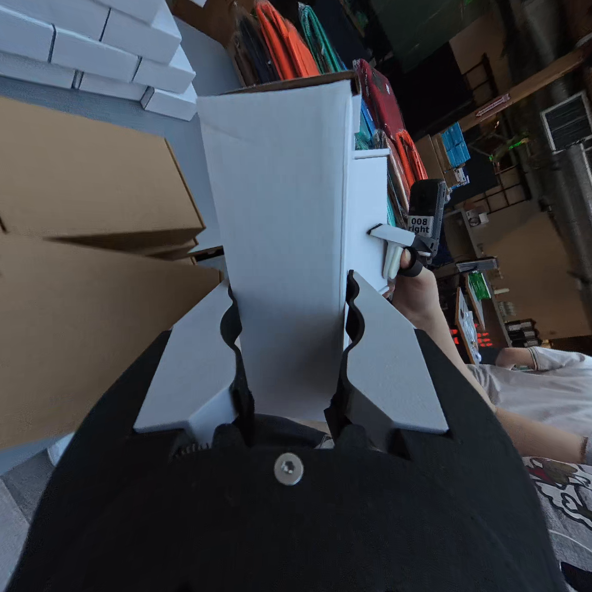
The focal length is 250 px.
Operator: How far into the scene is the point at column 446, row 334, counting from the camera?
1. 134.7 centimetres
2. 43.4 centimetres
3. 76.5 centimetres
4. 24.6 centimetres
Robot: 2
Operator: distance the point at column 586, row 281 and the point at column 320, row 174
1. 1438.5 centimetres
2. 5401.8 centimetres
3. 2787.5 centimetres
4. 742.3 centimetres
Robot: 4
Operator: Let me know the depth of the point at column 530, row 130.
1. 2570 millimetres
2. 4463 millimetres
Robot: 2
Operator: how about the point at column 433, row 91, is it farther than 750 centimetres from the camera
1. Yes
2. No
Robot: 2
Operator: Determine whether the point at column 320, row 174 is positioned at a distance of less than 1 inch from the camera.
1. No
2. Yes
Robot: 1
